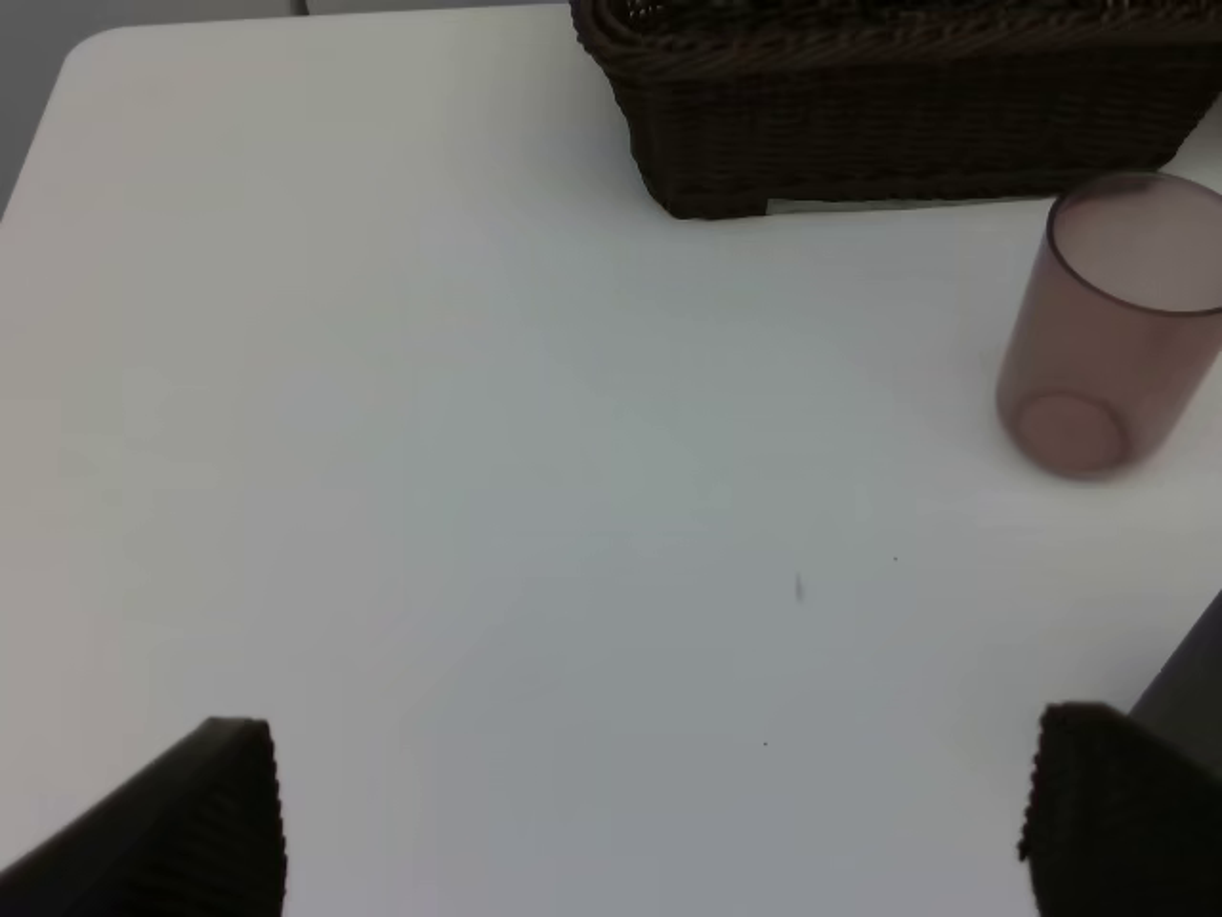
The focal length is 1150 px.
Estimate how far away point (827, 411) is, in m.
0.488
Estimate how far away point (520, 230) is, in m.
0.568
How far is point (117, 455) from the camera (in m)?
0.483
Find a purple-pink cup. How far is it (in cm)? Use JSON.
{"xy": [1110, 327], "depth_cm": 39.3}
